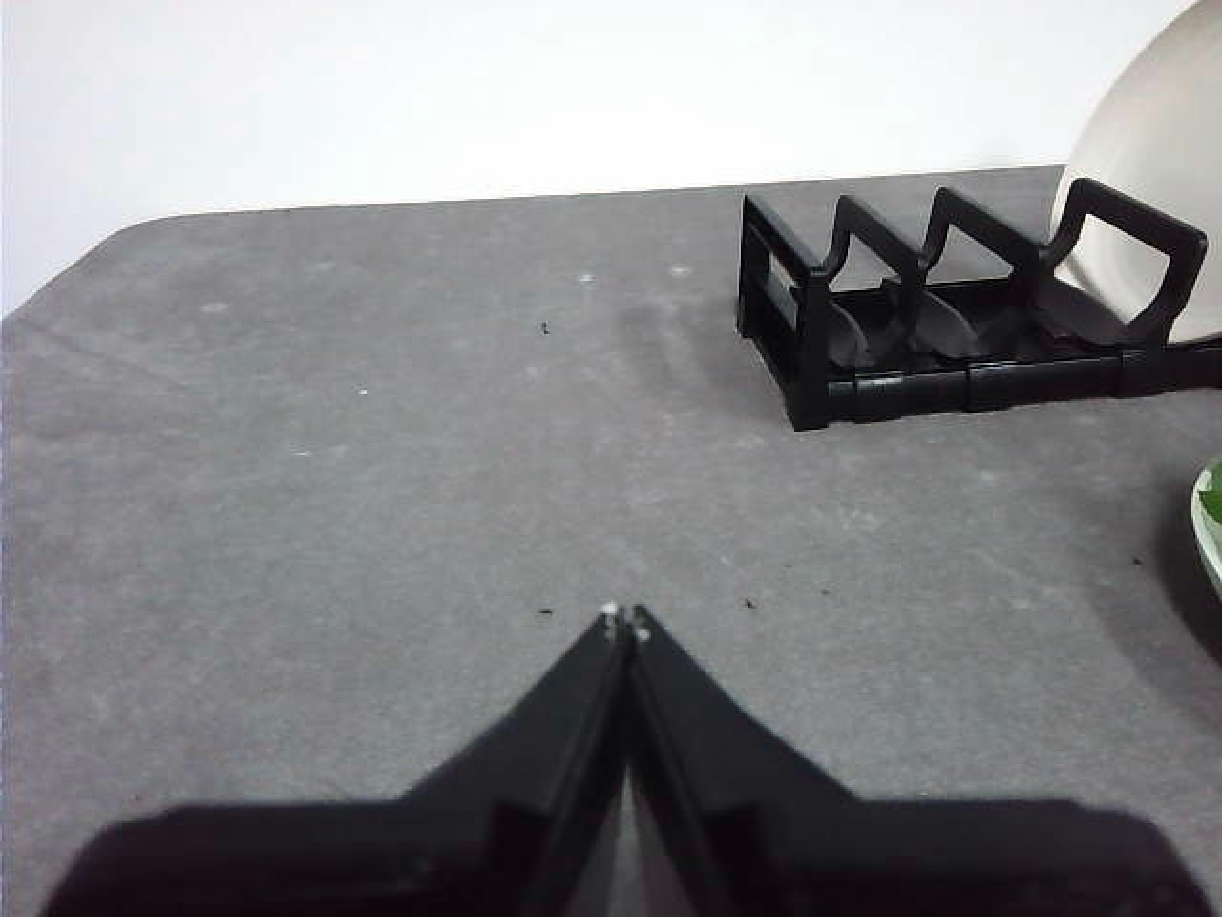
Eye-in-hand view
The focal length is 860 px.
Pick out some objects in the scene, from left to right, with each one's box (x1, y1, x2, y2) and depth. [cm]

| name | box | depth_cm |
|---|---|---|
| black dish rack | [737, 178, 1222, 430] | 44.0 |
| white plate | [1052, 0, 1222, 344] | 47.9 |

